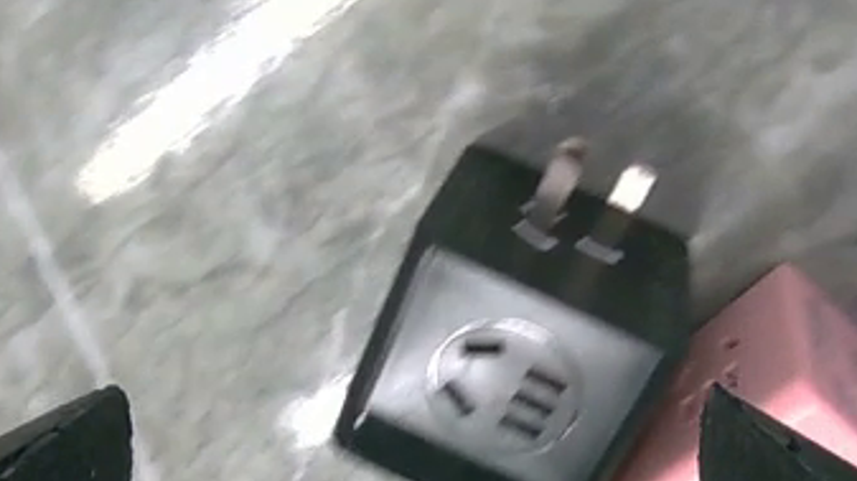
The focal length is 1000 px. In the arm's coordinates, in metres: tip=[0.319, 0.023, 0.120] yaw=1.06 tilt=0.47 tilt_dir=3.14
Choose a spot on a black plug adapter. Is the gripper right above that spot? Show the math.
Black plug adapter: at (530, 342)
Spot straight below the gripper: (486, 263)
Gap right in the image: about 0.010 m
Gap up in the image: about -0.014 m
Image right, in the arm's axes = (cos(yaw), sin(yaw)) = (cos(1.06), sin(1.06)) = (0.489, 0.872)
Image up, in the arm's axes = (-sin(yaw), cos(yaw)) = (-0.872, 0.489)
Move = gap right * image right + gap up * image up = 0.010 * (0.489, 0.872) + (-0.014) * (-0.872, 0.489) = (0.017, 0.002) m
Target = tip + move = (0.319, 0.023) + (0.017, 0.002) = (0.336, 0.025) m
Length of the move = sqrt(0.017^2 + 0.002^2) = 0.017 m
Lined up (within 0.02 m)? 0.017 < 0.02, so yes
